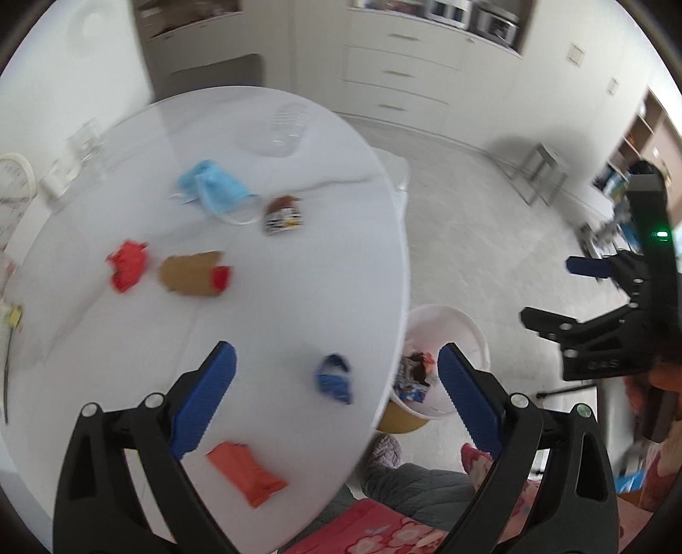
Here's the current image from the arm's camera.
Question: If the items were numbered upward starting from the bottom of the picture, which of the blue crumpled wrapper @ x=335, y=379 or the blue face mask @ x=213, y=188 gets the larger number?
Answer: the blue face mask

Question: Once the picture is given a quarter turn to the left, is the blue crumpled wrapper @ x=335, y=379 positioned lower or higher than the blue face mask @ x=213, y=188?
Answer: higher

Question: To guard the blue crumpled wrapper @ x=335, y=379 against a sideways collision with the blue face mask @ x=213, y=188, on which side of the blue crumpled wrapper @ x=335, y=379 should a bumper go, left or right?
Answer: left

